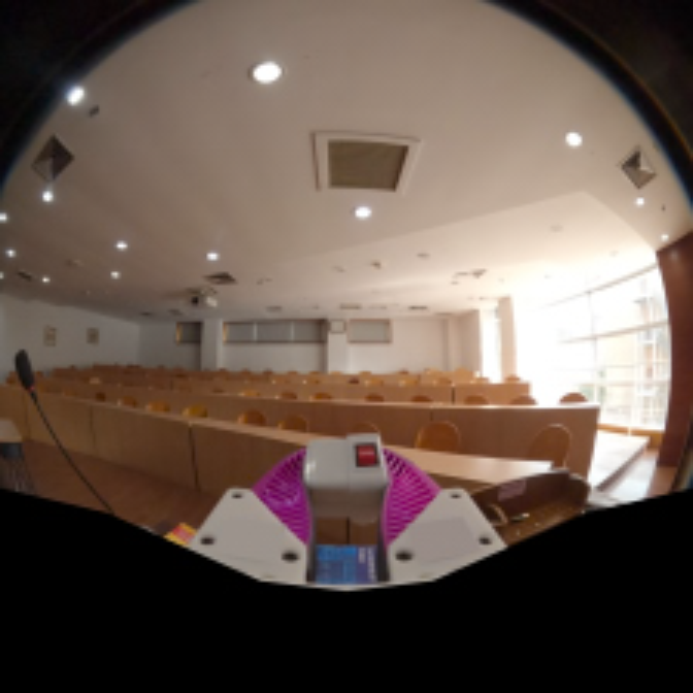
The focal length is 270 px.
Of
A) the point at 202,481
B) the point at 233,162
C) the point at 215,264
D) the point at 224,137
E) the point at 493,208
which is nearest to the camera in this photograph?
the point at 224,137

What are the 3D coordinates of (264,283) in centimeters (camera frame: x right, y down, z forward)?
(-117.4, -88.8, 367.2)

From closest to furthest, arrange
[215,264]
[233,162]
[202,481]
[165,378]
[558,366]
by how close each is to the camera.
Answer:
[233,162] < [202,481] < [215,264] < [558,366] < [165,378]

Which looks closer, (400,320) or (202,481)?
(202,481)

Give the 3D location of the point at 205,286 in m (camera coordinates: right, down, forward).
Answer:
(-2.136, -0.896, 3.636)

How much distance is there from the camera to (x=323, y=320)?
24.590 ft

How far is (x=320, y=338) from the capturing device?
7.446 metres

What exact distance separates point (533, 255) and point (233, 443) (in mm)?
3735

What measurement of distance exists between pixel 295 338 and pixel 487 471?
6.684 meters

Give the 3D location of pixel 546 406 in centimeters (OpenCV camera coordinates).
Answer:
(183.2, 56.6, 193.6)

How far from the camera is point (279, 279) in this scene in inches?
141.41

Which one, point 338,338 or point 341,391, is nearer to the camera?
point 341,391

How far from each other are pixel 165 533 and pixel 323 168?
1691 mm

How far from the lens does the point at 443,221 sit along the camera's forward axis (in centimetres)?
192.4

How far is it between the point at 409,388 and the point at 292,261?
2.315 m

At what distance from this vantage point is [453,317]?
23.902 feet

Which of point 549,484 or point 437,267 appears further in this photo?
point 437,267

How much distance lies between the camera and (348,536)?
163.9 cm

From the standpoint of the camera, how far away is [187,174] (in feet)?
3.645

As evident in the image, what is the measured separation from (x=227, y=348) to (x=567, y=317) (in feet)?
28.074

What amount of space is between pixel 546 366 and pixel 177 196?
6.409 meters

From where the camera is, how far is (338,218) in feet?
6.310

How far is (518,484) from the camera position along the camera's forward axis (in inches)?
18.10
